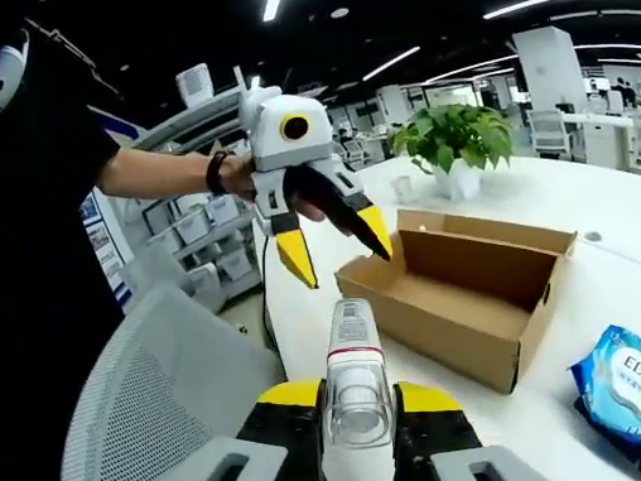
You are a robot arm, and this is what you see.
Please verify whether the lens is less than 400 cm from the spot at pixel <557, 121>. Yes
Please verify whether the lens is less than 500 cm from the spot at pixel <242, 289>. Yes
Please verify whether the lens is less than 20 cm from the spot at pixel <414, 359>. No
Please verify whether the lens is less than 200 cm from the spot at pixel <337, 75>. No
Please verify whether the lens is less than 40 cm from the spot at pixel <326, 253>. No
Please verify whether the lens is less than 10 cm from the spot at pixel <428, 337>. No
